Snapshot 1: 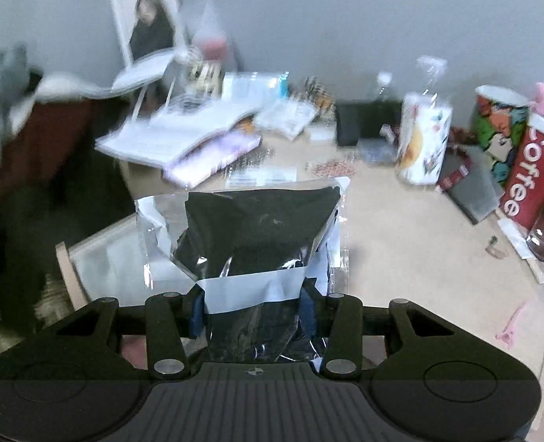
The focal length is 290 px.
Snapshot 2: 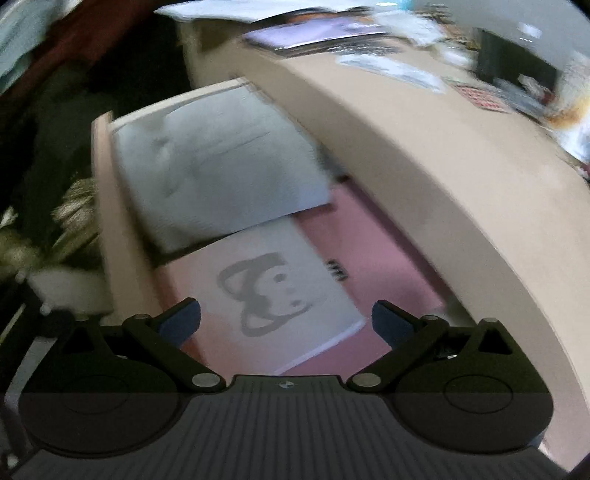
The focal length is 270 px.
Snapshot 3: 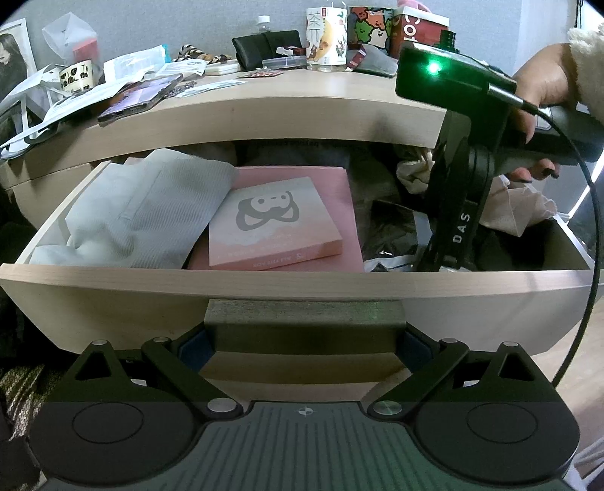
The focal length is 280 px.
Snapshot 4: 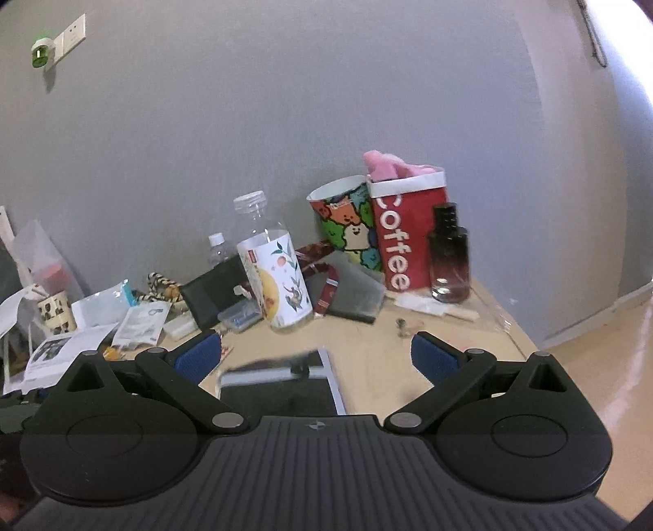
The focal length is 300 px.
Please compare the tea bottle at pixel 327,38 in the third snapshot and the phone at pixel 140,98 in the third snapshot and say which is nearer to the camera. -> The phone.
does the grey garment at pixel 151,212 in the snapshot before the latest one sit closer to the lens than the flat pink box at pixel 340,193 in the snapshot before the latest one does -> Yep.
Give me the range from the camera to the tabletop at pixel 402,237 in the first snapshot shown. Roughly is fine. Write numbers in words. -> Twenty-nine centimetres.
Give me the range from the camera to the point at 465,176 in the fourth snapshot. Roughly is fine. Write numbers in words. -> Forty-four centimetres.
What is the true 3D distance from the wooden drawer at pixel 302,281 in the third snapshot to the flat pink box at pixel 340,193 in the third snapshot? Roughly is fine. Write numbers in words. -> Seventeen centimetres.
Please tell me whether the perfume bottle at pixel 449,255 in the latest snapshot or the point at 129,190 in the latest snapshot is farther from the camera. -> The point at 129,190 in the latest snapshot.
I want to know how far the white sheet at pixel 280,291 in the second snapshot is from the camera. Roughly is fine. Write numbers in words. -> Seventeen centimetres.
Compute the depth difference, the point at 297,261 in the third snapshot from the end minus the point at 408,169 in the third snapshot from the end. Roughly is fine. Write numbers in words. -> Four centimetres.
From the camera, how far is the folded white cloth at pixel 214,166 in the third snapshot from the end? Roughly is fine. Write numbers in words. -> Twenty centimetres.
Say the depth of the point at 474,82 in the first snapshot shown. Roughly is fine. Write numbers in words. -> Thirty-four centimetres.
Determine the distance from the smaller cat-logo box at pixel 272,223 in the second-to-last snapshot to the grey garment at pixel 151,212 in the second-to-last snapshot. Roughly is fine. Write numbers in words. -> Ten centimetres.
